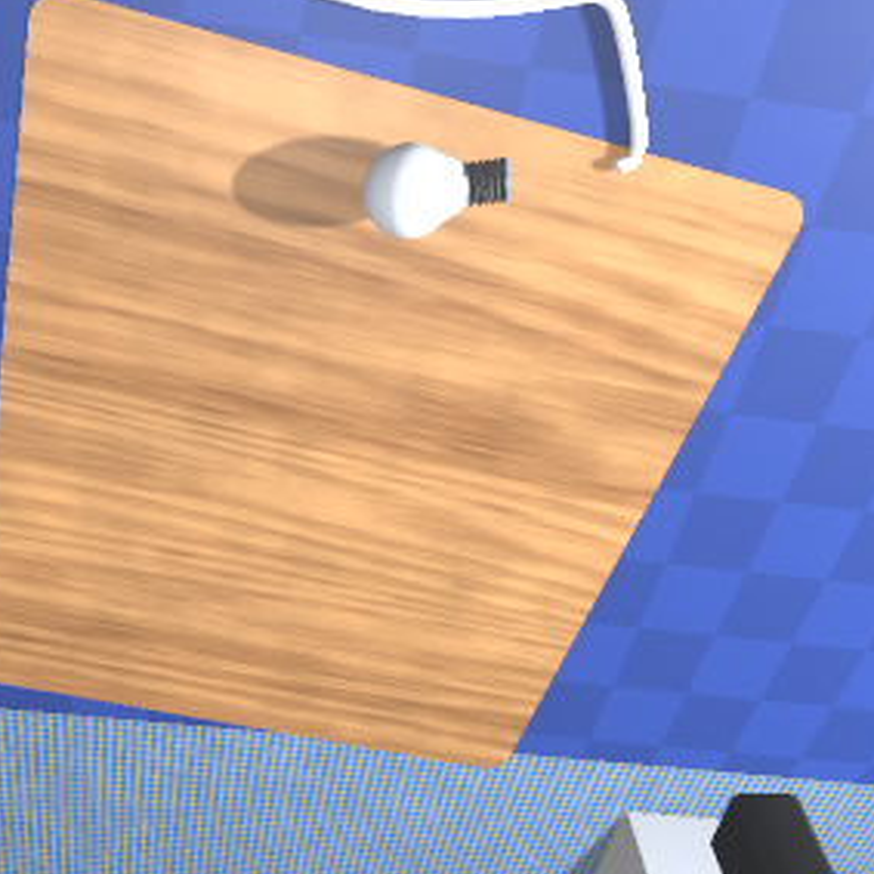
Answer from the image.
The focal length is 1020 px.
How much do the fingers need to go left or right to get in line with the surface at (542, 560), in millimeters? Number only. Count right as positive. 121
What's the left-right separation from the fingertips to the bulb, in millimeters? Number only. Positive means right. 44
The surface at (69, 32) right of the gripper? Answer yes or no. No.
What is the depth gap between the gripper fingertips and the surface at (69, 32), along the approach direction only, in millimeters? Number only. 331
